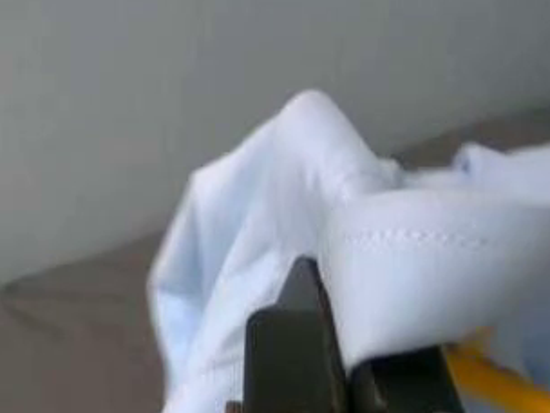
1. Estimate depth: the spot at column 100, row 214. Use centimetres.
The camera sees the spot at column 100, row 214 at a depth of 59.7 cm.
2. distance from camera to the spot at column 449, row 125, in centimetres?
From the viewpoint of this photo, the spot at column 449, row 125 is 57.8 cm away.
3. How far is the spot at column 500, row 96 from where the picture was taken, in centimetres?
The spot at column 500, row 96 sits 56.7 cm from the camera.
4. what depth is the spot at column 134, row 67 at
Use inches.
Relative to the camera, the spot at column 134, row 67 sits at a depth of 20.4 in.
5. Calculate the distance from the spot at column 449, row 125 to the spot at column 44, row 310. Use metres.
The spot at column 44, row 310 lies at a distance from the spot at column 449, row 125 of about 0.416 m.
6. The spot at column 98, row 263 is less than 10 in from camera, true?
no
